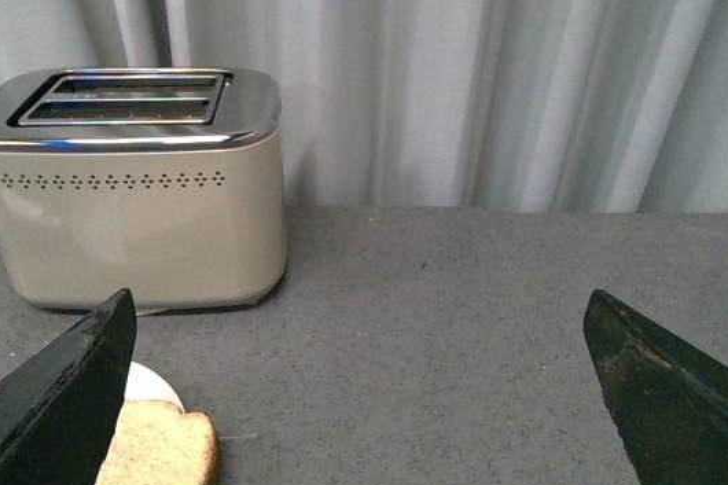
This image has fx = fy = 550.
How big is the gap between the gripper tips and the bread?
0.309m
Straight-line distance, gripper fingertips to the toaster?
0.342m
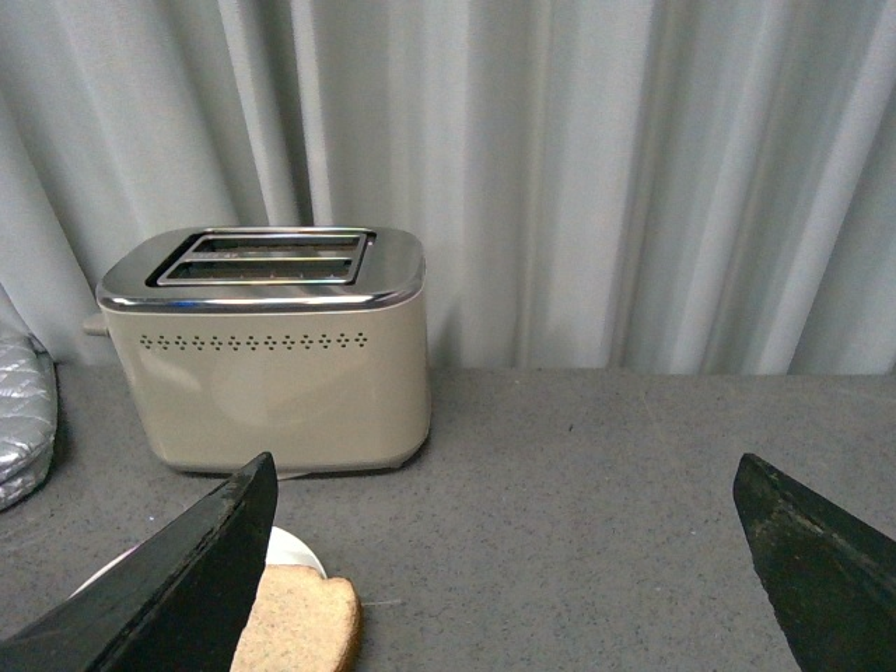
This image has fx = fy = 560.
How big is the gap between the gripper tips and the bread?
0.307m
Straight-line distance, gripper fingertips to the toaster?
0.344m
